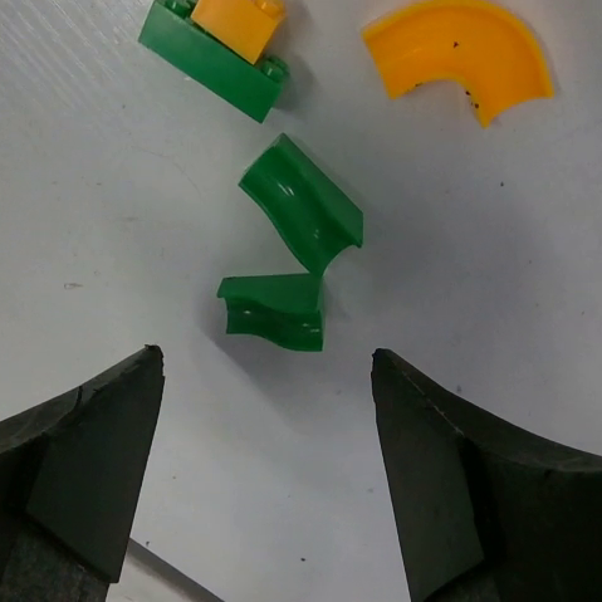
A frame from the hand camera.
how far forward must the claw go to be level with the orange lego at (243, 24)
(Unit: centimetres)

Approximately 2.6 cm.

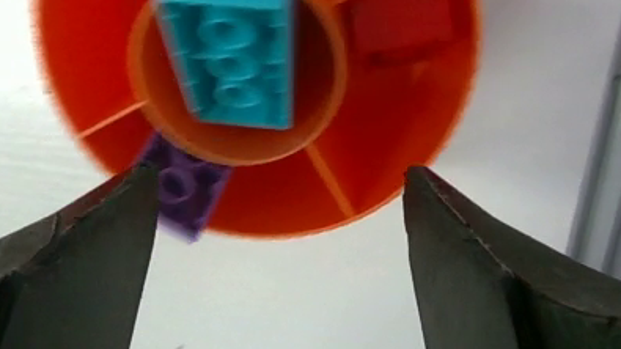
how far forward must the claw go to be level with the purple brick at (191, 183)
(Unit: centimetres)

Approximately 3.5 cm.

